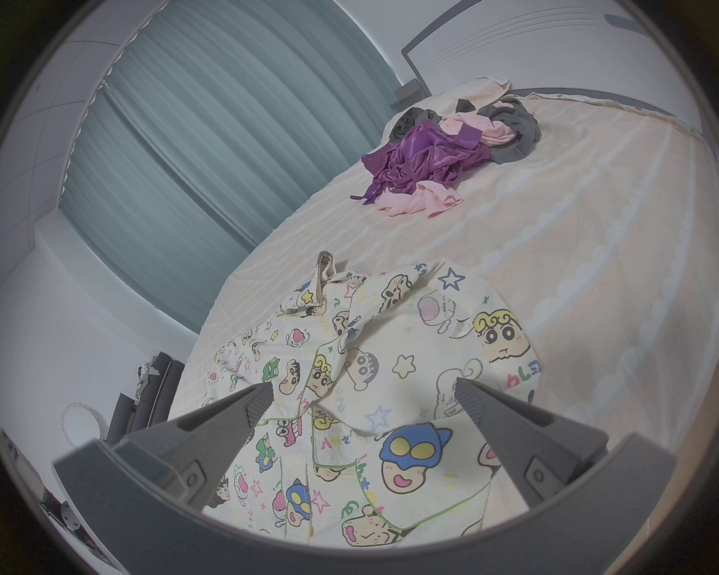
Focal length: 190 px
Given the point at x=258, y=187 and the point at x=276, y=255, the farther one from the lens is the point at x=258, y=187.
Comparing how far the point at x=416, y=213 and the point at x=435, y=273 are from the camera, the farther is the point at x=416, y=213.
For the point at x=529, y=208 versus the point at x=305, y=157, the deeper object is the point at x=305, y=157.
The 3D distance between the point at x=397, y=336 and the point at x=276, y=255 comes to 66 centimetres.
The direct distance between the point at x=305, y=157 and the point at x=416, y=213 works out to 132 centimetres.
The distance between the lens and the point at x=397, y=336 is 19 centimetres.
